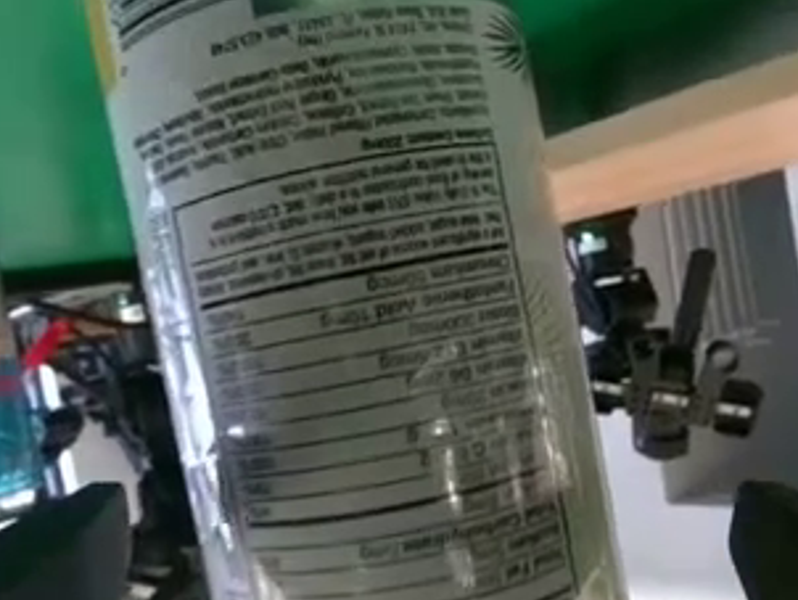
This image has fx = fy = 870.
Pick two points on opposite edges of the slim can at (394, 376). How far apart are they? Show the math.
Actual size ≈ 5.3 cm
Edge pixels: (175, 419), (579, 340)
Apparent size = √((579 - 175)² + (419 - 340)²) = 412 px
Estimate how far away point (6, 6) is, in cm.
19.7
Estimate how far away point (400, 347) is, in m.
0.098
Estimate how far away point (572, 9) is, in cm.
26.8
